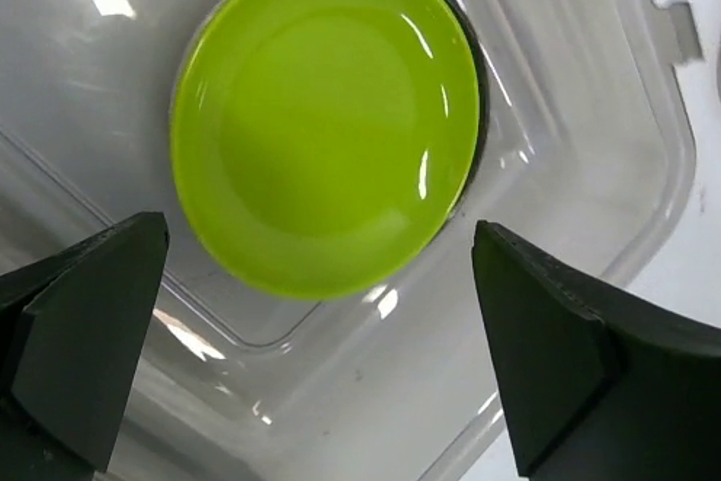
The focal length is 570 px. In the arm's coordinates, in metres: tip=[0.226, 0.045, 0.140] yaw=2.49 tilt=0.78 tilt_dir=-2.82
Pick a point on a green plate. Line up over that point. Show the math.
Green plate: pixel (327, 109)
Going straight down, the gripper lands at: (208, 151)
Gap right in the image ≈ 0.054 m
Gap up in the image ≈ 0.013 m
Image right, in the arm's axes = (cos(yaw), sin(yaw)) = (cos(2.49), sin(2.49)) = (-0.795, 0.606)
Image up, in the arm's axes = (-sin(yaw), cos(yaw)) = (-0.606, -0.795)
Move = gap right * image right + gap up * image up = 0.054 * (-0.795, 0.606) + 0.013 * (-0.606, -0.795) = (-0.051, 0.022) m
Goal = tip + move = (0.226, 0.045) + (-0.051, 0.022) = (0.175, 0.067) m
Length of the move = sqrt((-0.051)^2 + 0.022^2) = 0.056 m
Lined up already (within 0.02 m)? 0.056 >= 0.02, so no
